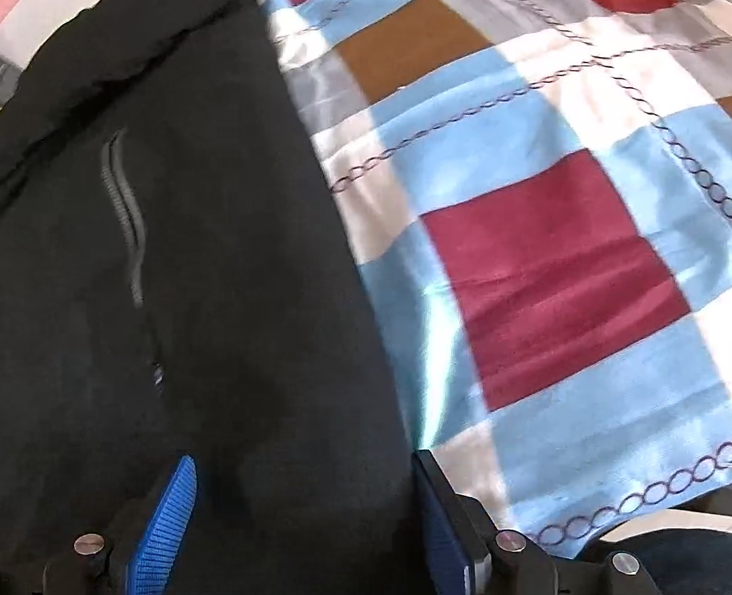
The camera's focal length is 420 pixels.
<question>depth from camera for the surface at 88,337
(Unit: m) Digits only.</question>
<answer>0.137</answer>
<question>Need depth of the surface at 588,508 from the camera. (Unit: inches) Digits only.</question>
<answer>3.1</answer>
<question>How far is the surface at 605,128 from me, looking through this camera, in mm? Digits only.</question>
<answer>122</answer>
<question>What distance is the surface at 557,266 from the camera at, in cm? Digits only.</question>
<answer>10.8</answer>
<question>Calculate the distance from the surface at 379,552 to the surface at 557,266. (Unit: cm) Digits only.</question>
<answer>8.7</answer>
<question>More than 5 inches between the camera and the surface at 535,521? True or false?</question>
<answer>False.</answer>
